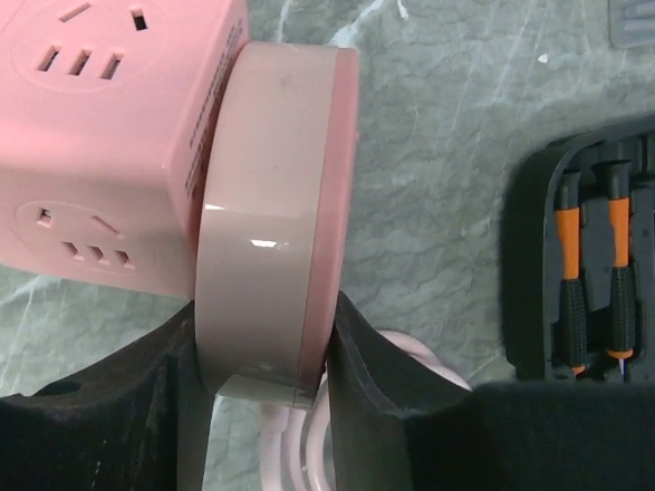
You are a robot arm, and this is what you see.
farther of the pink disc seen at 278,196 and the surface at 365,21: the surface at 365,21
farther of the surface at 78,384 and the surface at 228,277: the surface at 228,277
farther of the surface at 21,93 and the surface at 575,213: the surface at 575,213
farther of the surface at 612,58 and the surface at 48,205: the surface at 612,58
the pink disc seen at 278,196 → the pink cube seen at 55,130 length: 4 centimeters
